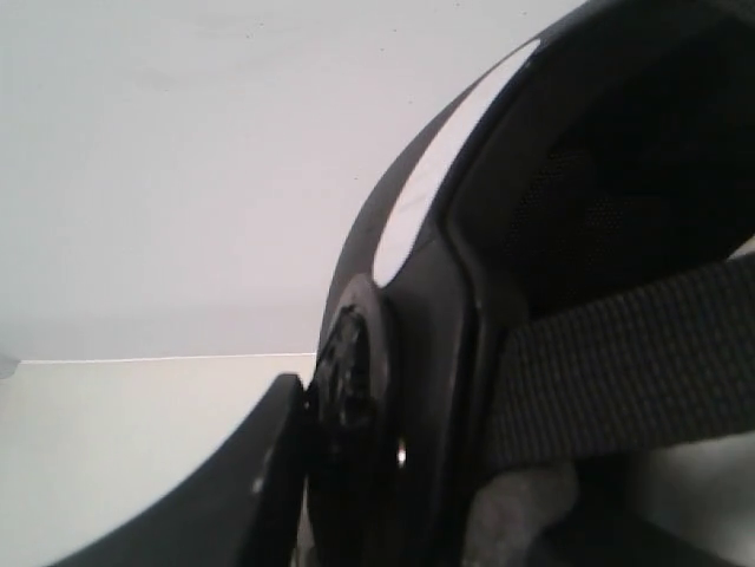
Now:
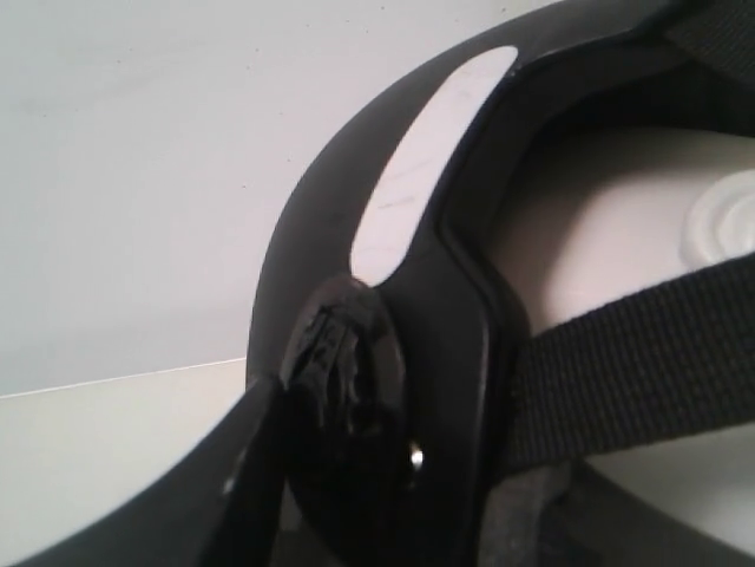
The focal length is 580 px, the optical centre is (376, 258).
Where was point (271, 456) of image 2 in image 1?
on the gripper
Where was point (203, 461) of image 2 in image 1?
on the gripper
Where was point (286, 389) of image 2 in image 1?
on the gripper
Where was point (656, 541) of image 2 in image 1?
on the gripper
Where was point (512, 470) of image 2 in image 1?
on the gripper
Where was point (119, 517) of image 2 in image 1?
on the gripper
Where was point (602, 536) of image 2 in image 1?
on the gripper
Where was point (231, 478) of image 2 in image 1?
on the gripper
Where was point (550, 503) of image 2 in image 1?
on the gripper
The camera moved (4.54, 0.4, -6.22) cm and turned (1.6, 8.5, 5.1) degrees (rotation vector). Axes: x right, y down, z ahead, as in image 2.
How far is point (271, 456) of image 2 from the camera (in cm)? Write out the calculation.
In image 1: it moves with the camera, so can't triangulate
Estimated depth ≈ 9.5 cm
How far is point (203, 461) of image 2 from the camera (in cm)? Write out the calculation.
In image 1: it moves with the camera, so can't triangulate
Estimated depth ≈ 8.2 cm
